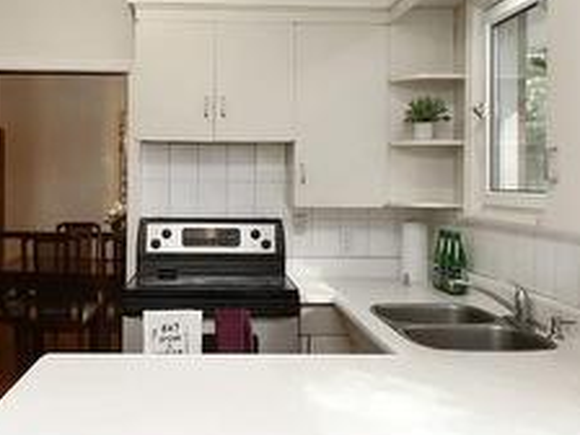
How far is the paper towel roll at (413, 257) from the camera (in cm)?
325.4
